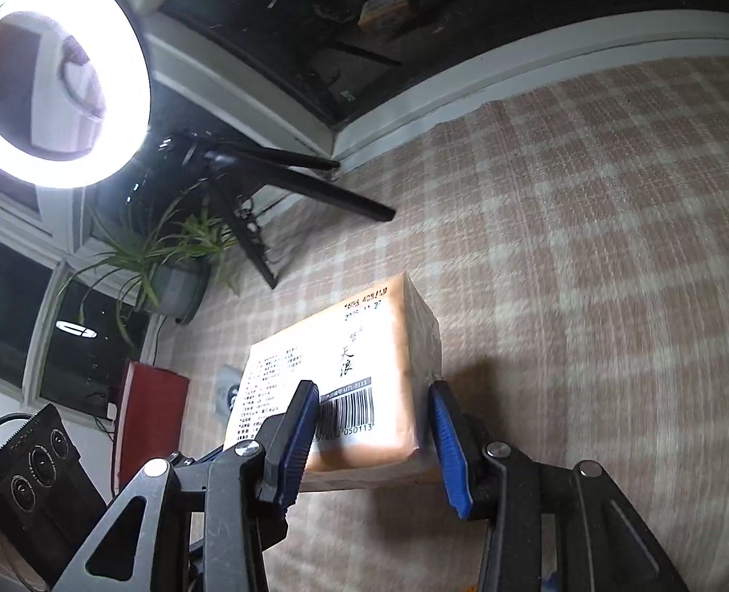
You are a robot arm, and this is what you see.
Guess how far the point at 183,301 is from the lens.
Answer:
About 0.534 m.
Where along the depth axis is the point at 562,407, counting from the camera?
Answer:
About 0.128 m.
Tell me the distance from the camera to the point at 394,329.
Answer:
About 0.123 m.
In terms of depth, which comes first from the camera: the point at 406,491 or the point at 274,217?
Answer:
The point at 406,491.
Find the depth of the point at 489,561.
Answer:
About 0.044 m.
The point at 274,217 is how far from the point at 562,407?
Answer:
About 0.421 m.
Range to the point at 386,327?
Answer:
About 0.126 m.
